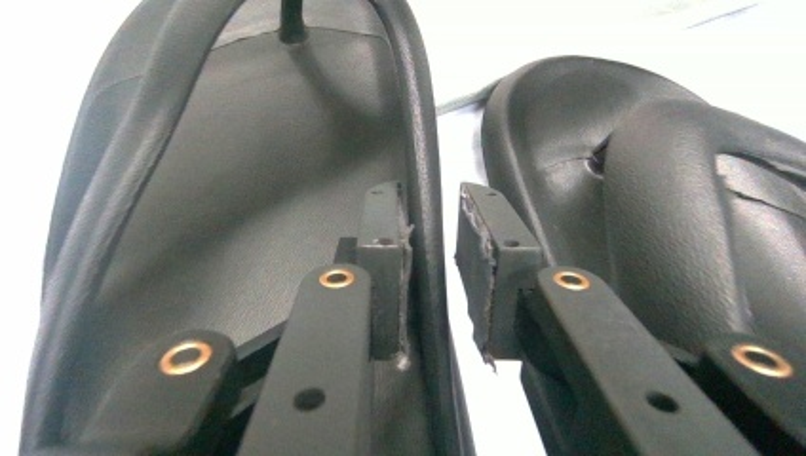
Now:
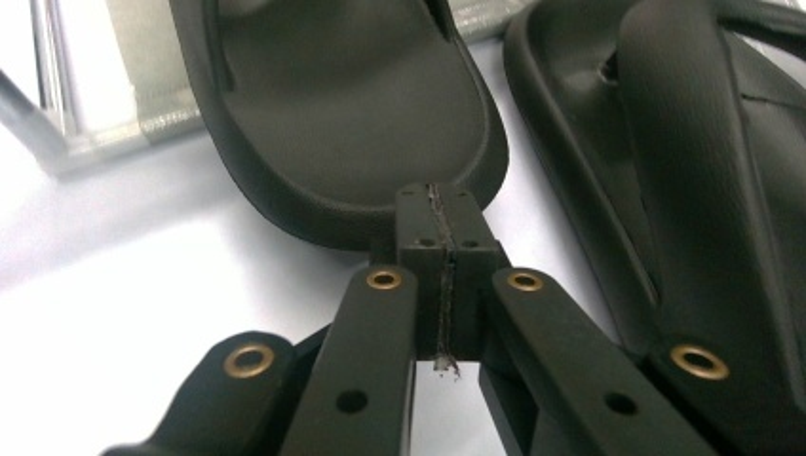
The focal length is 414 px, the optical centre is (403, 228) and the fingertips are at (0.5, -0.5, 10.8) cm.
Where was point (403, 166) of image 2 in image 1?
[342, 331]
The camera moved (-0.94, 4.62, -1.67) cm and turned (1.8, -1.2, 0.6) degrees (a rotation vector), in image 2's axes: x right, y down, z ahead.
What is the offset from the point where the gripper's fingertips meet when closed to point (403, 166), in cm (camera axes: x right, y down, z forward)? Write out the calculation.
Same point in image 1: (342, 331)
Lens distortion: small
Without the rotation = (342, 331) rotated by (-1.8, 1.2, -0.6) degrees = (352, 345)
Disparity in y = 345 - 166 = 179 px
Pixels from centre = 345 - 228 = 117 px
Depth = (focal length × move down - pixels from centre × move ahead) / disparity = (414 × 4.62 - 117 × (-1.67)) / 179 = (1912.68 - (-195.39)) / 179 = 2108.07 / 179 = 11.8 cm
Right of the camera = (x - centre x) × depth / focal length = (403 - 403) × 11.8 / 414 = 0.0 cm
Down from the camera = (y - centre y) × depth / focal length = (166 - 228) × 11.8 / 414 = -1.8 cm
Offset = (right, down, depth) - fingertips = (0.0, -1.8, 11.8) - (0.5, -0.5, 10.8) = (-0.5, -1.3, 1.0) cm
Is that point where the fingertips would close? maybe
